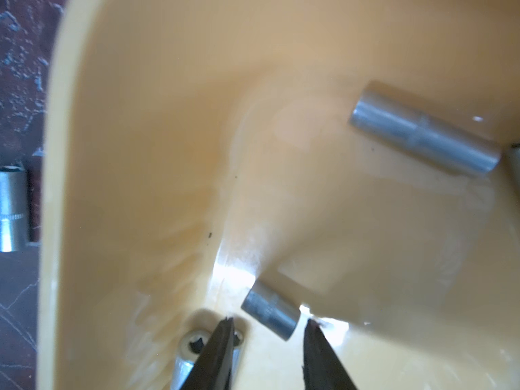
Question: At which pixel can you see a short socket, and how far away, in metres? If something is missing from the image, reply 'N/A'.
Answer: (269, 315), 0.104 m

